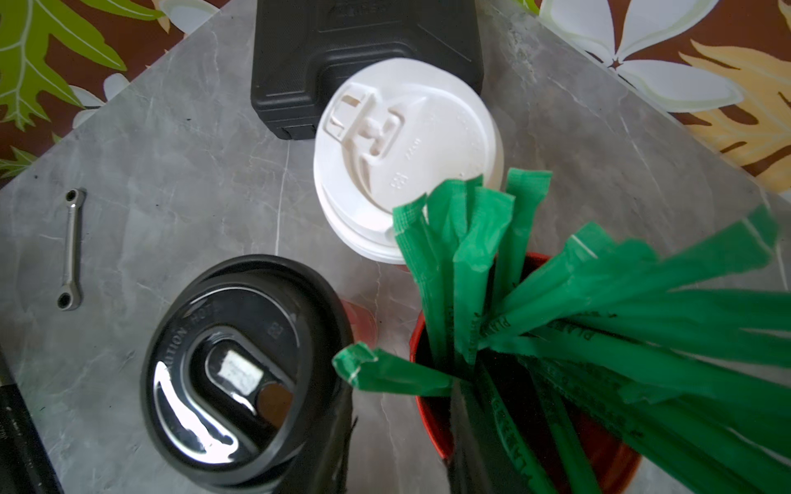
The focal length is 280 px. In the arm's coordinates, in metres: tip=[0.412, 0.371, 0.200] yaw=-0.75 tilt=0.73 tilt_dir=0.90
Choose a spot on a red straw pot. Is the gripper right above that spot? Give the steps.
Red straw pot: pixel (427, 411)
Spot straight below the gripper: (395, 404)
Error right in the image ≈ 0.012 m
Error up in the image ≈ -0.010 m
Image right, in the arm's axes = (cos(yaw), sin(yaw)) = (cos(-0.75), sin(-0.75)) = (0.732, -0.682)
Image up, in the arm's axes = (-sin(yaw), cos(yaw)) = (0.682, 0.732)
Move = error right * image right + error up * image up = 0.012 * (0.732, -0.682) + (-0.010) * (0.682, 0.732) = (0.002, -0.016) m
Target = tip + move = (0.412, 0.371) + (0.002, -0.016) = (0.414, 0.355) m
Distance to move = sqrt(0.002^2 + (-0.016)^2) = 0.016 m
Lined up (within 0.02 m)? 0.016 < 0.02, so yes
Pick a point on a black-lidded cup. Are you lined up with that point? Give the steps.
Black-lidded cup: pixel (239, 363)
Spot straight below the gripper: (395, 404)
Error right in the image ≈ -0.061 m
Error up in the image ≈ 0.011 m
Image right, in the arm's axes = (cos(yaw), sin(yaw)) = (cos(-0.75), sin(-0.75)) = (0.732, -0.682)
Image up, in the arm's axes = (-sin(yaw), cos(yaw)) = (0.682, 0.732)
Move = error right * image right + error up * image up = -0.061 * (0.732, -0.682) + 0.011 * (0.682, 0.732) = (-0.037, 0.050) m
Target = tip + move = (0.412, 0.371) + (-0.037, 0.050) = (0.375, 0.421) m
Distance to move = sqrt((-0.037)^2 + 0.050^2) = 0.062 m
Lined up (within 0.02 m)? 0.062 >= 0.02, so no
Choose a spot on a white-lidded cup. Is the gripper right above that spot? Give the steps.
White-lidded cup: pixel (407, 163)
Spot straight below the gripper: (395, 404)
Error right in the image ≈ 0.004 m
Error up in the image ≈ 0.088 m
Image right, in the arm's axes = (cos(yaw), sin(yaw)) = (cos(-0.75), sin(-0.75)) = (0.732, -0.682)
Image up, in the arm's axes = (-sin(yaw), cos(yaw)) = (0.682, 0.732)
Move = error right * image right + error up * image up = 0.004 * (0.732, -0.682) + 0.088 * (0.682, 0.732) = (0.063, 0.062) m
Target = tip + move = (0.412, 0.371) + (0.063, 0.062) = (0.475, 0.433) m
Distance to move = sqrt(0.063^2 + 0.062^2) = 0.088 m
Lined up (within 0.02 m)? 0.088 >= 0.02, so no
